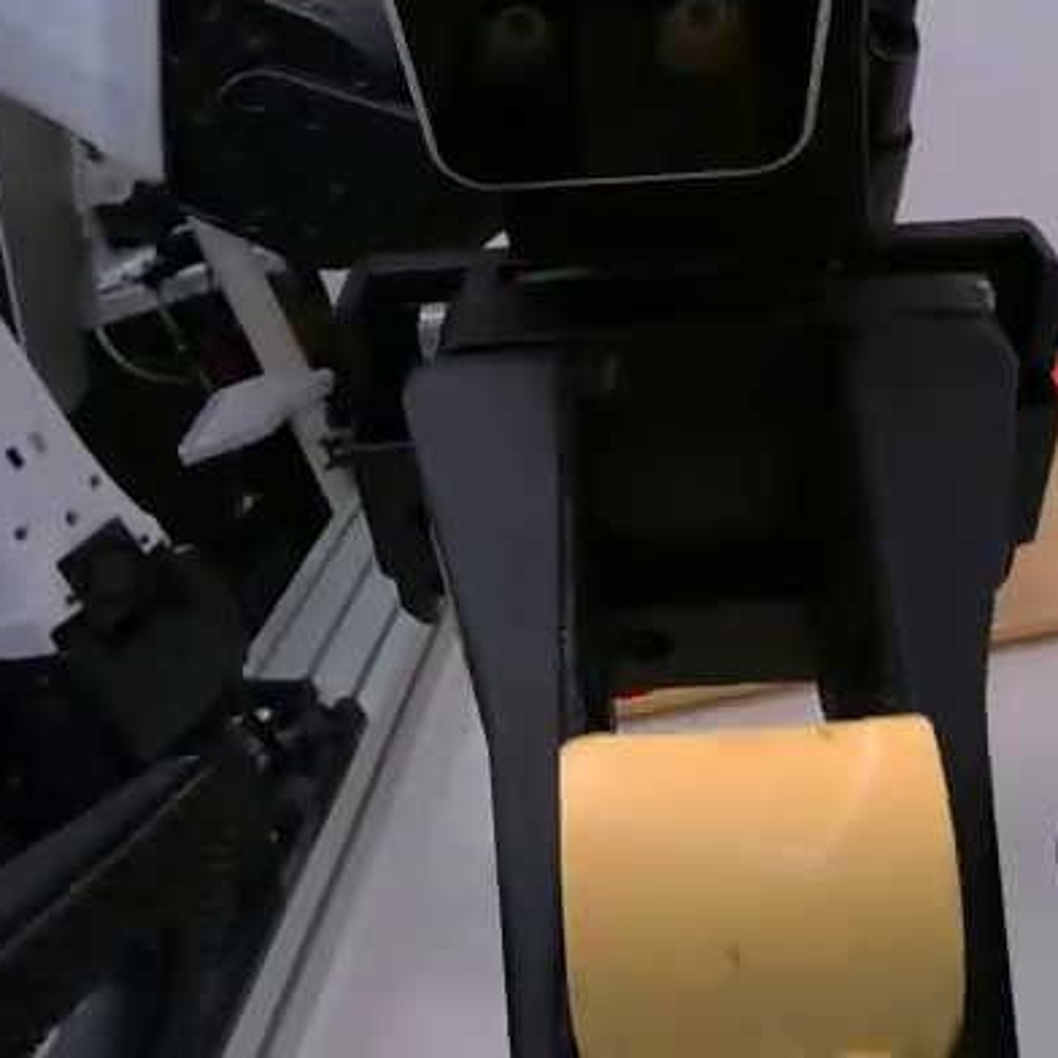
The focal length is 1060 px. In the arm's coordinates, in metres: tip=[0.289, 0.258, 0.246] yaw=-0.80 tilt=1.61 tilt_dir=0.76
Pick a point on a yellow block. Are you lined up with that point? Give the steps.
Yellow block: pixel (759, 875)
Going straight down, the gripper lands at: (642, 810)
Offset right in the image ~ 0.010 m
Offset up in the image ~ -0.010 m
Image right, in the arm's axes = (cos(yaw), sin(yaw)) = (cos(-0.80), sin(-0.80)) = (0.697, -0.717)
Image up, in the arm's axes = (-sin(yaw), cos(yaw)) = (0.717, 0.697)
Move = offset right * image right + offset up * image up = 0.010 * (0.697, -0.717) + (-0.010) * (0.717, 0.697) = (0.000, -0.014) m
New position = tip + move = (0.289, 0.258) + (0.000, -0.014) = (0.289, 0.244) m
Distance to move = sqrt(0.000**2 + (-0.014)**2) = 0.014 m
Lined up (within 0.02 m)? 0.014 < 0.02, so yes
